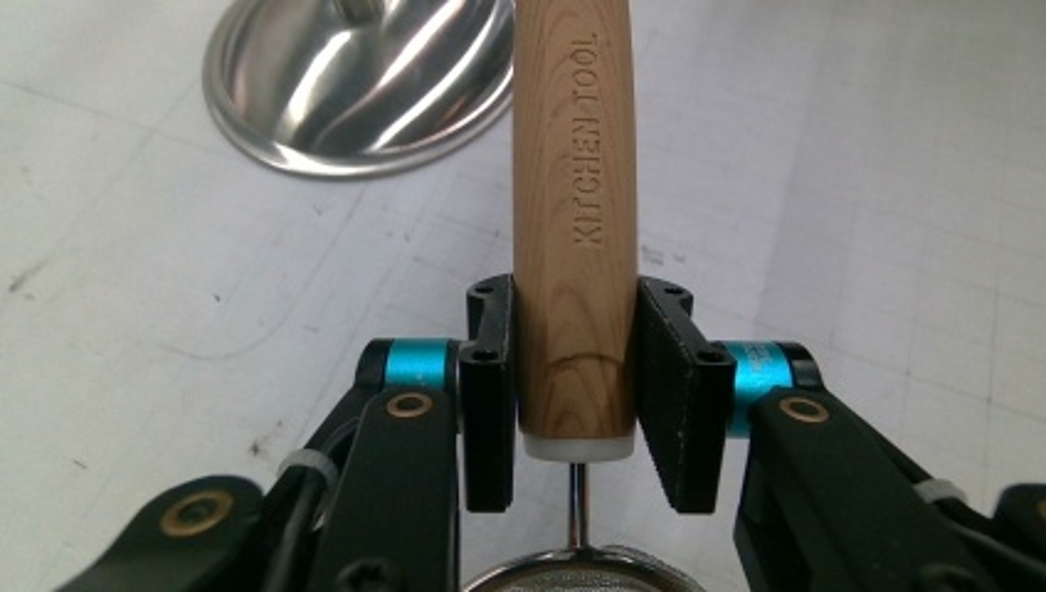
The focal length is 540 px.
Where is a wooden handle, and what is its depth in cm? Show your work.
Position in the image: (571, 85)
Opposite edges: (514, 230), (635, 230)
Apparent size = 635 - 514 = 121 px
Actual size ~ 2.3 cm
Distance from the camera = focal length * actual size / apparent size = 540 * 2.3 / 121 = 10.3 cm
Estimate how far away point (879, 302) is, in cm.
18.3
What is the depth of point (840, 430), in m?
0.067
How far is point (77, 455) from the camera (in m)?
0.170
